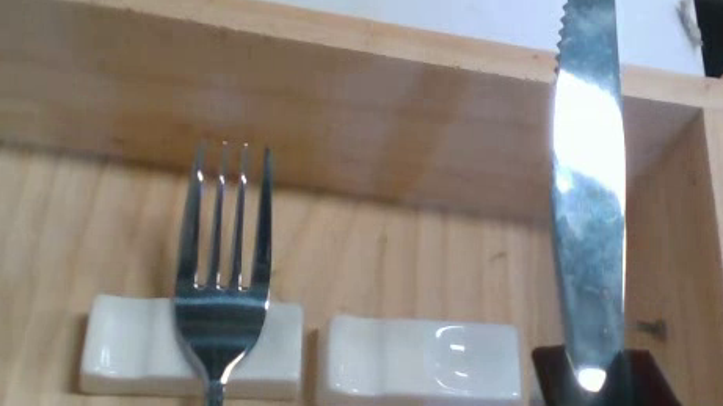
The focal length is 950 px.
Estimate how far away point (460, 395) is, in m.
0.35
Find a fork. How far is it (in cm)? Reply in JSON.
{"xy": [221, 298], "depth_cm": 33.0}
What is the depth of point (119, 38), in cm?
32.7
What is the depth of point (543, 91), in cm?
34.0
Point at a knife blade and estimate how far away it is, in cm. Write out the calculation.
Location: (588, 187)
Endpoints: (551, 137), (623, 137)
Apparent size = 623 − 551 = 72 px
Actual size ≈ 1.4 cm
Distance = focal length × actual size / apparent size = 950 × 1.4 / 72 = 18.5 cm
